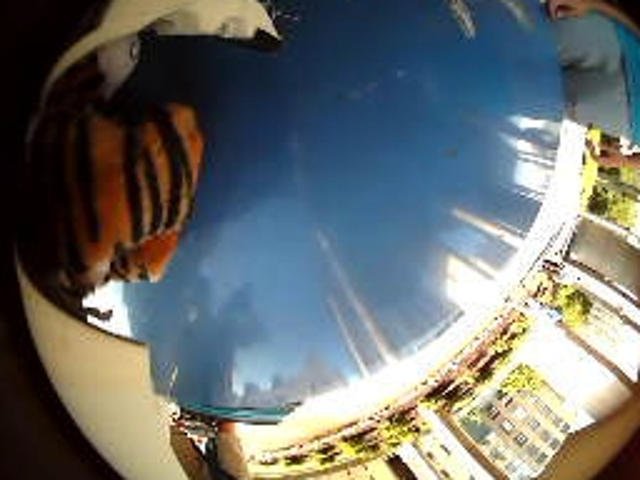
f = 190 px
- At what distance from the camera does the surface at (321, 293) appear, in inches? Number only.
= 5.0
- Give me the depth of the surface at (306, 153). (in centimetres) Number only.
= 8.7
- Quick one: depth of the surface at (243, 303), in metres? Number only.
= 0.115
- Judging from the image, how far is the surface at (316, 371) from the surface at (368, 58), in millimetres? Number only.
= 247
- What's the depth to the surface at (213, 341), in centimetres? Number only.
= 12.2
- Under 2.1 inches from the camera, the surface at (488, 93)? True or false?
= false
